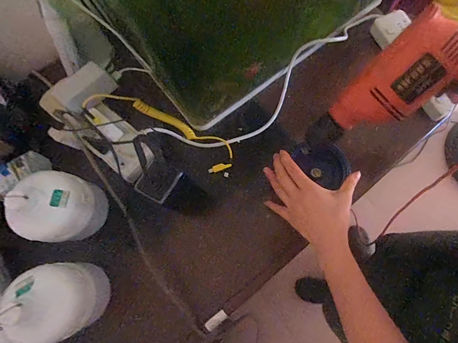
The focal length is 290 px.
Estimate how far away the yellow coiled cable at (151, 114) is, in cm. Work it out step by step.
Edge pixels: (87, 98), (232, 160)
Real span ≈ 25.8 cm
Apparent span = √((232 − 87)² + (160 − 98)²) = 158 px
Depth = focal length × real span / apparent span = 290 × 25.8 / 158 = 47.4 cm
